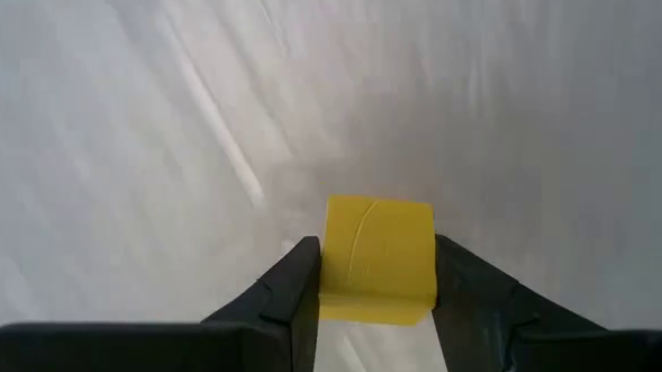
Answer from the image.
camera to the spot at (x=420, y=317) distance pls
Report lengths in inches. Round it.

roughly 4 inches

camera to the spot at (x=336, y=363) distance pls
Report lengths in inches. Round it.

roughly 6 inches

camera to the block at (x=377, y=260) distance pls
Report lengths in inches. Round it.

roughly 4 inches

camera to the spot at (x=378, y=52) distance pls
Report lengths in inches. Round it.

roughly 5 inches

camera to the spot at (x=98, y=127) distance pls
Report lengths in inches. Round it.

roughly 5 inches

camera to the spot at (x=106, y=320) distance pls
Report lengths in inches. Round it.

roughly 6 inches

